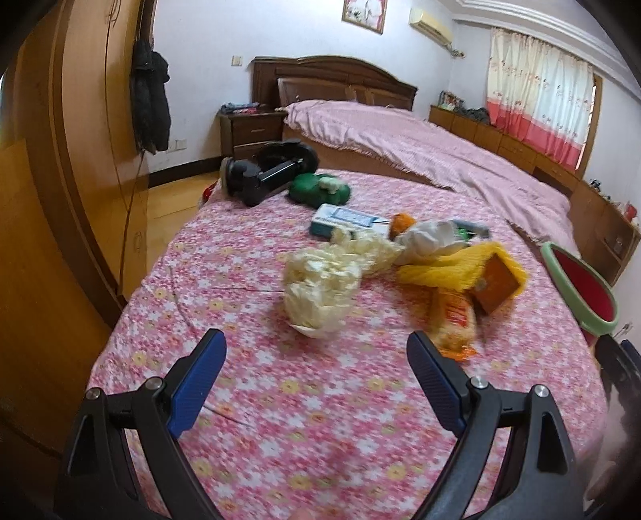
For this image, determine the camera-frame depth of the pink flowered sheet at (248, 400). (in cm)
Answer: It's about 14.2 cm away.
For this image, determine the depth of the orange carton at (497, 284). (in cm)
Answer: It's about 18.2 cm away.
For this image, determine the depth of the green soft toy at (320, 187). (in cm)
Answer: It's about 33.3 cm away.
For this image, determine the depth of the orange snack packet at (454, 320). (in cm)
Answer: It's about 18.0 cm away.
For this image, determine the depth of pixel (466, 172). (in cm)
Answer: It's about 85.6 cm away.
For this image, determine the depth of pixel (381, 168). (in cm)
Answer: It's about 105.7 cm away.
